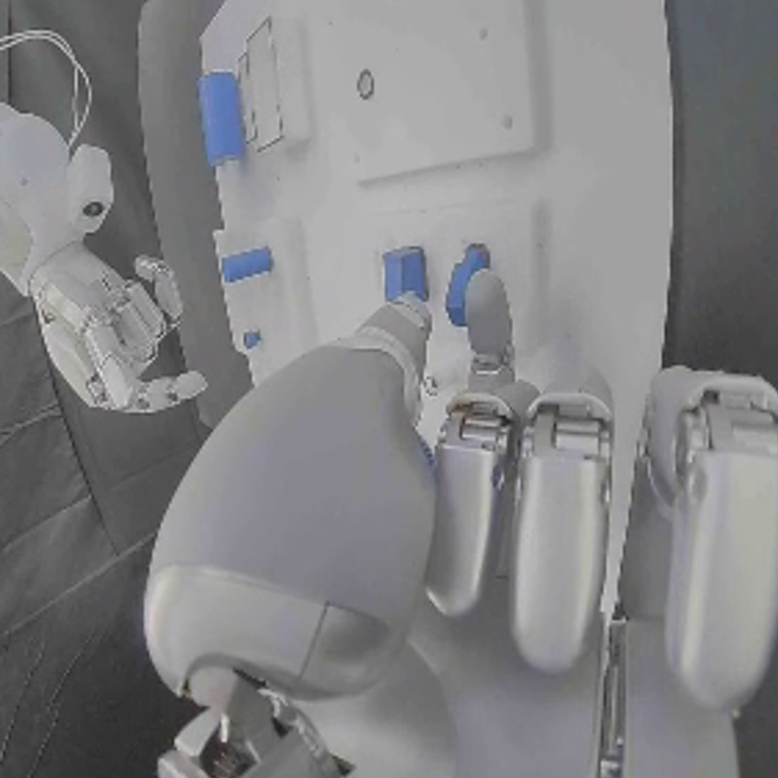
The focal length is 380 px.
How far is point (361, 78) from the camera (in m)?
0.178
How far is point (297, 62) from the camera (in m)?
0.210
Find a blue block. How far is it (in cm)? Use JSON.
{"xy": [220, 95], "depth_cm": 25.8}
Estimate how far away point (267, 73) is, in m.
0.216
